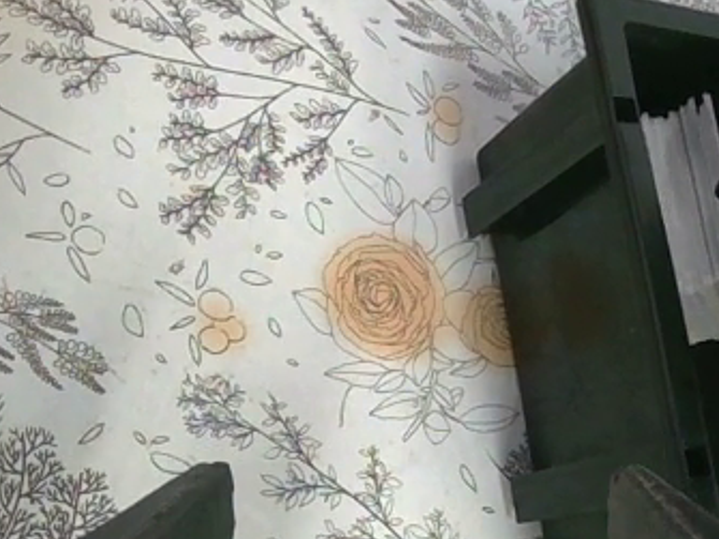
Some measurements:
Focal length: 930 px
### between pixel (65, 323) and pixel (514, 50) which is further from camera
pixel (514, 50)

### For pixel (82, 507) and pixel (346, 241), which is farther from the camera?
pixel (346, 241)

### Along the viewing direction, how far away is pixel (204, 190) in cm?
27

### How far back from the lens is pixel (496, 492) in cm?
27

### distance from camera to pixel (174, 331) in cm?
25

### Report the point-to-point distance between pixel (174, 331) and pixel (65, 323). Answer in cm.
3

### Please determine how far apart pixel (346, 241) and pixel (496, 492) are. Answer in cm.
9

